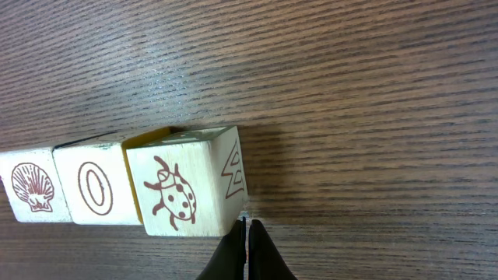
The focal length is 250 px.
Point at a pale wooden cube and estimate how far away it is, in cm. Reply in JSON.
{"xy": [187, 167], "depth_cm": 7.3}
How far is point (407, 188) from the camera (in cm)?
8.8
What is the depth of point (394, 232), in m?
0.09
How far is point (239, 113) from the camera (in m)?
0.10
